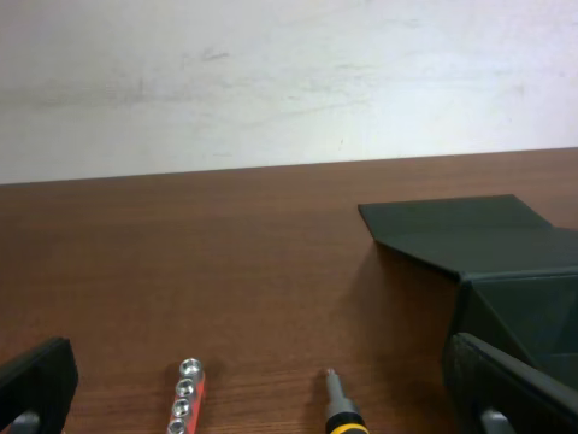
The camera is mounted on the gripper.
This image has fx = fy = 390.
Can you tell how far the spot at pixel <246, 191> is from the camera?
Options: 55.8 cm | 34.3 cm

55.8 cm

Can you tell how far the spot at pixel <171, 101> is from the camera?
Options: 56.6 cm | 116.2 cm

56.6 cm

Can you tell how far the spot at pixel <245, 340> is from the camera?
Options: 32.0 cm | 15.5 cm | 3.7 cm | 7.5 cm

32.0 cm

Can you tell how far the spot at pixel <220, 77> is from the camera?
Options: 38.4 cm | 55.8 cm

55.8 cm

Can you tell how far the spot at pixel <143, 283> is from the camera?
Options: 54.4 cm | 38.1 cm

38.1 cm

Can you tell how far the spot at pixel <326, 215> is from the camera?
Options: 49.6 cm | 24.2 cm

49.6 cm

What's the camera's distance to the spot at pixel <41, 89>?
Options: 53.6 cm | 141.6 cm | 87.2 cm | 230.1 cm

53.6 cm

